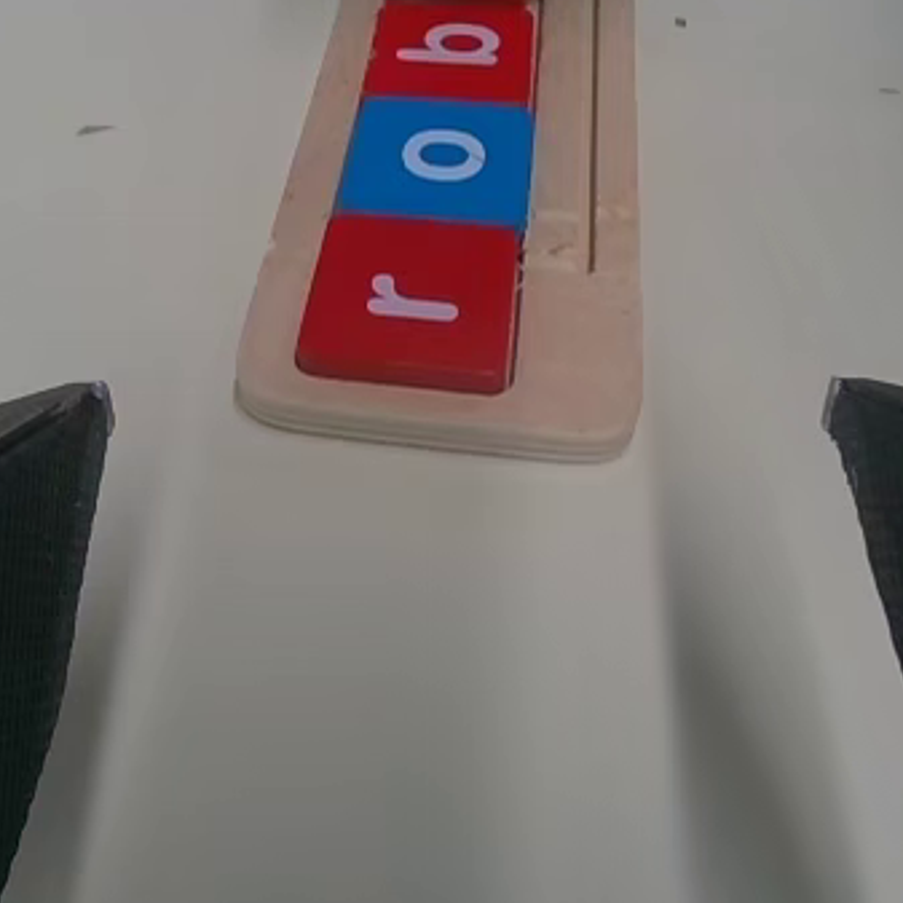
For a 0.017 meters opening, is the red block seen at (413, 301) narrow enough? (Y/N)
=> N
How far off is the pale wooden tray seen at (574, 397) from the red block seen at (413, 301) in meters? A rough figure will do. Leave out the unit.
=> 0.03
